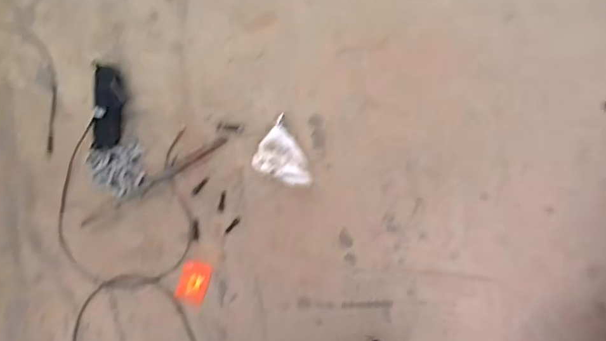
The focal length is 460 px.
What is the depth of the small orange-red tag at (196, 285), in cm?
83.6
